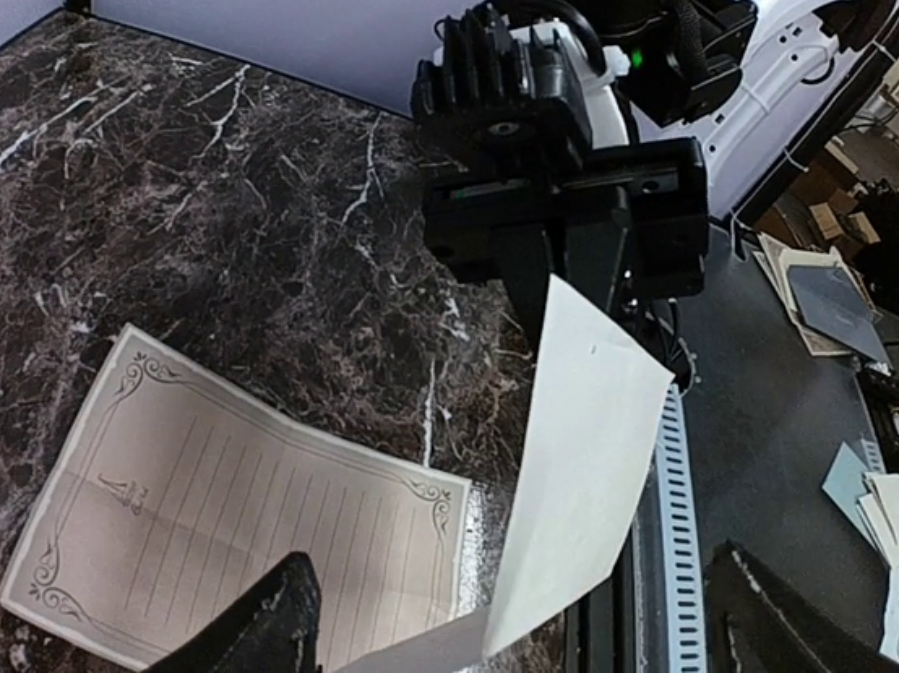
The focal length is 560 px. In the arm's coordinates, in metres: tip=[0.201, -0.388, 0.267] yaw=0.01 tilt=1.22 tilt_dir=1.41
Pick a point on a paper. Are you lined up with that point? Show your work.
Paper: pixel (182, 487)
Spot straight below the gripper: (330, 660)
Error right in the picture ≈ -0.103 m
Error up in the picture ≈ 0.080 m
Picture right, in the arm's axes = (cos(yaw), sin(yaw)) = (cos(0.01), sin(0.01)) = (1.000, 0.010)
Picture up, in the arm's axes = (-sin(yaw), cos(yaw)) = (-0.010, 1.000)
Move = error right × picture right + error up × picture up = -0.103 × (1.000, 0.010) + 0.080 × (-0.010, 1.000) = (-0.104, 0.079) m
Goal = tip + move = (0.201, -0.388) + (-0.104, 0.079) = (0.097, -0.309) m
Length of the move = √((-0.104)² + 0.079²) = 0.131 m
Lined up (within 0.02 m)? 0.131 ≥ 0.02, so no
